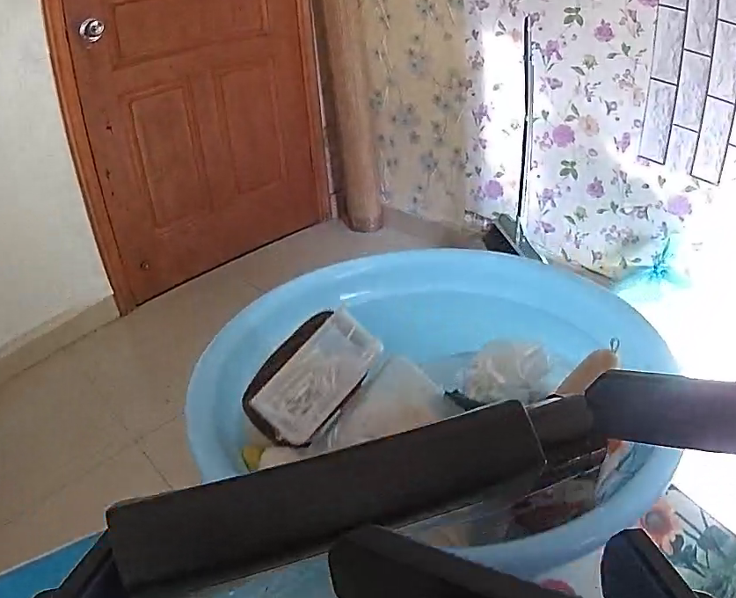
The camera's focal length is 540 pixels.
- the tiled floor @ (54, 419) z-depth: 1.20m.
- the surface at (124, 201) ↔ the tiled floor @ (54, 419) distance: 0.67m.
- depth of the surface at (74, 380): 1.33m.
- the surface at (514, 315) distance from the surface at (346, 65): 1.58m.
- farther target (the surface at (514, 315), the surface at (3, 92)): The surface at (3, 92).
